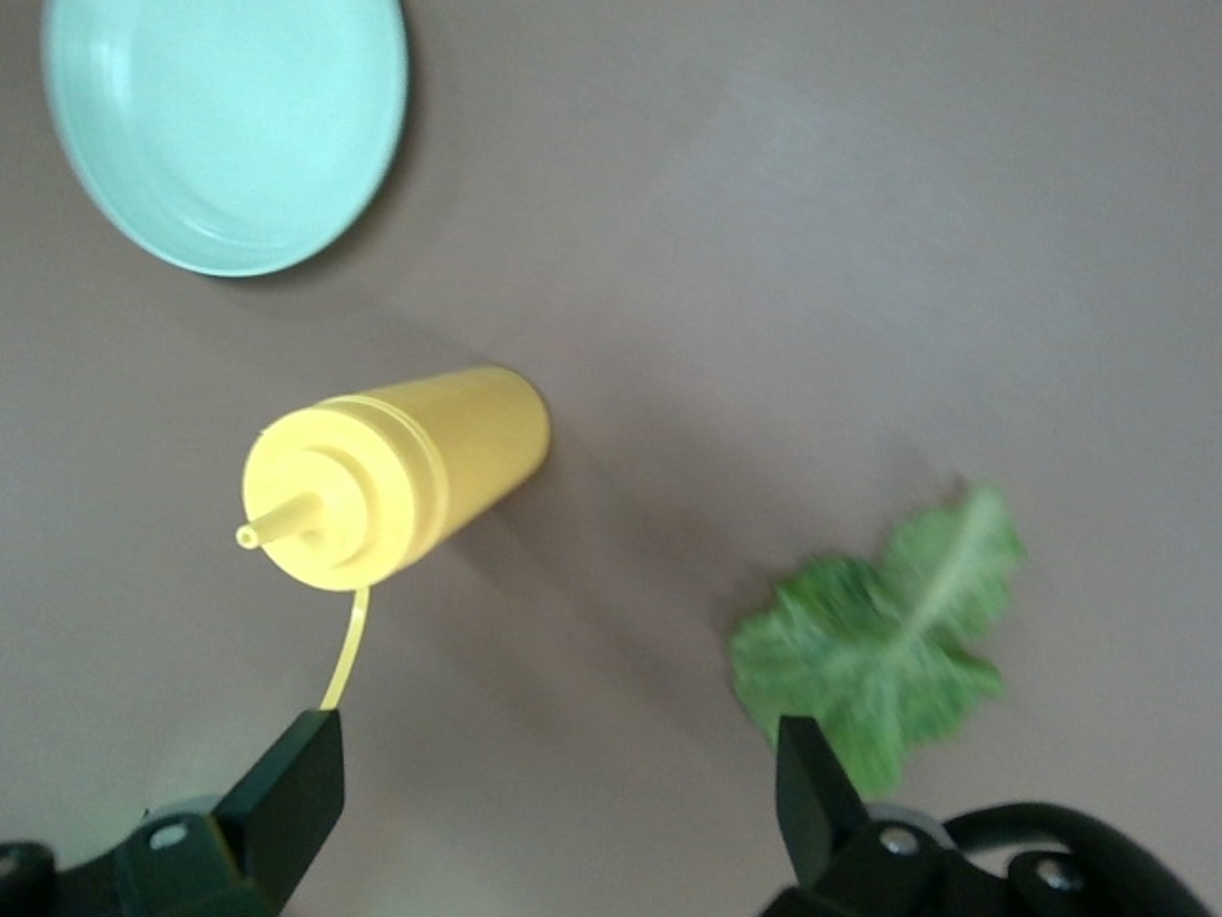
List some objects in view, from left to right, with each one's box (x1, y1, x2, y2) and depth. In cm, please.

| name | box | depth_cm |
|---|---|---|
| light blue plate | [44, 0, 407, 277] | 39.2 |
| yellow squeeze bottle | [237, 367, 550, 592] | 22.6 |
| green lettuce leaf | [729, 485, 1023, 797] | 35.7 |

